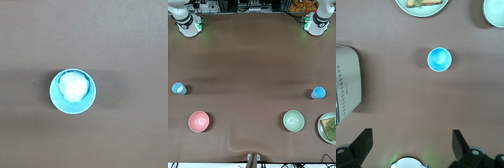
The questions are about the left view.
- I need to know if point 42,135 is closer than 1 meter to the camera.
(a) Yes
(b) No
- (a)
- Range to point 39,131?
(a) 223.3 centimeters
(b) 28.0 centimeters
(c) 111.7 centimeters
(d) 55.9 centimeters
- (d)
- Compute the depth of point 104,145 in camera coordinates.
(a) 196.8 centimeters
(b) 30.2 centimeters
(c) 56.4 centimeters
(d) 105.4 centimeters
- (c)
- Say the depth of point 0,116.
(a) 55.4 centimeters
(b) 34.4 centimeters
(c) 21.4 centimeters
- (a)
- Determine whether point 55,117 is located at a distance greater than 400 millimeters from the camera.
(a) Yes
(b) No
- (a)
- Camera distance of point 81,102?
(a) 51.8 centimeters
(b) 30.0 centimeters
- (a)
